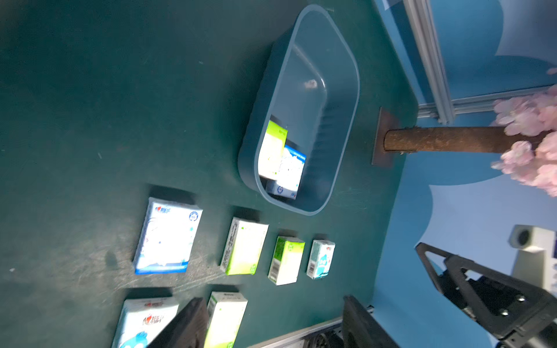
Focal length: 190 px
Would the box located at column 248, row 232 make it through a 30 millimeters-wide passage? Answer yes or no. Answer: no
